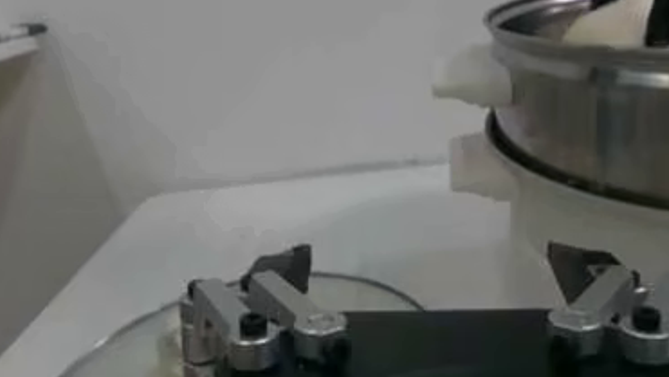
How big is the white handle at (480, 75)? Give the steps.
Physical size ≈ 4.5 cm
Edges: (435, 75), (509, 75)
Apparent size = 509 - 435 = 74 px
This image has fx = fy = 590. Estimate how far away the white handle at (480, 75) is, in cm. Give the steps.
Depth = focal length · physical size / apparent size = 590 · 4.5 / 74 = 35.9 cm
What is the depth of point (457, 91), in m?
0.35
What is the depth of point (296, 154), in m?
0.74
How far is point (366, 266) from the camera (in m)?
0.53
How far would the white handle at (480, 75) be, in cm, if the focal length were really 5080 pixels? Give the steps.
Depth = focal length · physical size / apparent size = 5080 · 4.5 / 74 = 308.9 cm
